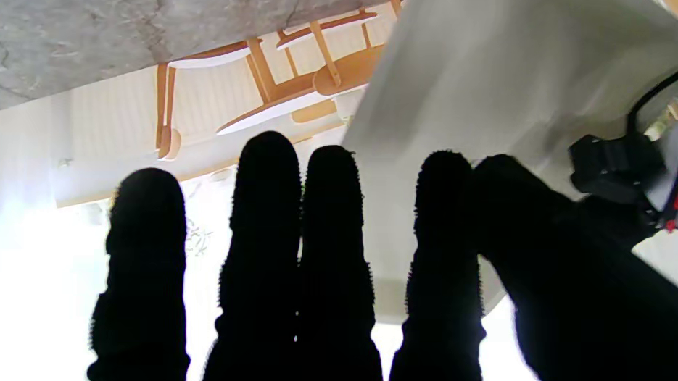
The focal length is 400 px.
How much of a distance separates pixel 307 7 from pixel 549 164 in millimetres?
393

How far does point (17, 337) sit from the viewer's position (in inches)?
19.39

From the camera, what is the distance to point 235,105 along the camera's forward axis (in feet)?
1.892

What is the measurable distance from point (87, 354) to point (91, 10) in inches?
16.05

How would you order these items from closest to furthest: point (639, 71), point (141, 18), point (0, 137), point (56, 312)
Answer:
point (639, 71) < point (141, 18) < point (56, 312) < point (0, 137)

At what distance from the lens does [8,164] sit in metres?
0.552

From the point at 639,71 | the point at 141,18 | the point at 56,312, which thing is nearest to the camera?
the point at 639,71

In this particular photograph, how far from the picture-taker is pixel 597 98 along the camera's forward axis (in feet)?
0.935

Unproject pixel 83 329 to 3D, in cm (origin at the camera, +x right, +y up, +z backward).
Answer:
(-32.3, -17.6, -50.0)

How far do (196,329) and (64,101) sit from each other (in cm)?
38.5

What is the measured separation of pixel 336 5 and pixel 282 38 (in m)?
0.093

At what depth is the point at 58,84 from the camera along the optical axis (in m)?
0.557

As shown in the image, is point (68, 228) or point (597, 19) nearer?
point (597, 19)

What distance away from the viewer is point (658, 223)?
0.277 metres

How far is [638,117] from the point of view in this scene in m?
0.280

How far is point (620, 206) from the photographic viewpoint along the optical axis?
0.290m

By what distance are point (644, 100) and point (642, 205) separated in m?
0.075

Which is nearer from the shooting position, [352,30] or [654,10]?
[654,10]

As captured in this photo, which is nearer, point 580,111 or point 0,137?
point 580,111

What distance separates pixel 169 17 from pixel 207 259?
306mm

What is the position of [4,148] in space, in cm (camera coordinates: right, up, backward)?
(-47.9, 6.1, -56.1)

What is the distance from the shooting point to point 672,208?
26.2cm

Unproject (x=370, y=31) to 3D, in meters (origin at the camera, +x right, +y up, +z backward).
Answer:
(0.046, 0.235, -0.584)
